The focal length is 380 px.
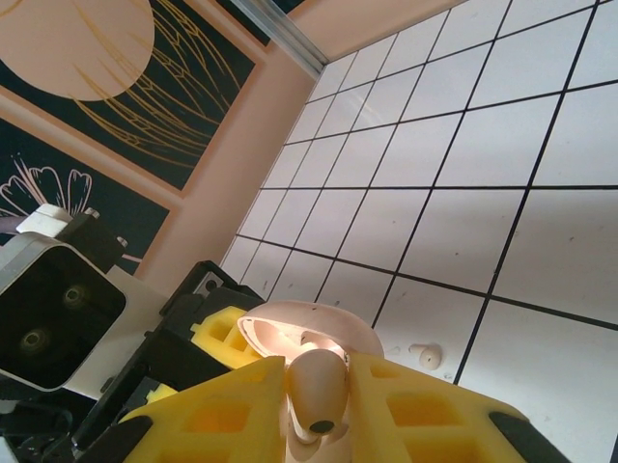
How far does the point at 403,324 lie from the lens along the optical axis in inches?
13.70

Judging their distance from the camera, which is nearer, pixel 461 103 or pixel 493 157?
pixel 493 157

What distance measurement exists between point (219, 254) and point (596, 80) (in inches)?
24.51

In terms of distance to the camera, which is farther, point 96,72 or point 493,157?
point 96,72

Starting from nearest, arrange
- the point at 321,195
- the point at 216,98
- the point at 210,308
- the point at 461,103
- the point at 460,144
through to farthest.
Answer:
the point at 210,308 → the point at 460,144 → the point at 461,103 → the point at 321,195 → the point at 216,98

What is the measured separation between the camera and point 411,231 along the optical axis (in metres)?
0.40

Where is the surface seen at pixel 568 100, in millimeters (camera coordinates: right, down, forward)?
(227, -118, 330)

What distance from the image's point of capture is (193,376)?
0.16 metres

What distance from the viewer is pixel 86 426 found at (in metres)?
0.14

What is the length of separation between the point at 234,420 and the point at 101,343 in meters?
0.12

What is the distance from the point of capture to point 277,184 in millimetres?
689

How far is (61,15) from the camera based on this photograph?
60.5 cm

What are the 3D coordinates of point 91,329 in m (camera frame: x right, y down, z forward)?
(-0.080, 0.035, 0.139)

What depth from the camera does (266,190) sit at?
714 millimetres

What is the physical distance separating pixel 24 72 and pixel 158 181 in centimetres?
25.4

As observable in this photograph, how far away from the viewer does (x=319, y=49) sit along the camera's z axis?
0.83 m

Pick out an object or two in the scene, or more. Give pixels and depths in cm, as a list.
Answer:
- open case [291, 333]: 11.1 cm

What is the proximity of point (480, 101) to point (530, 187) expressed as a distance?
13.8 cm
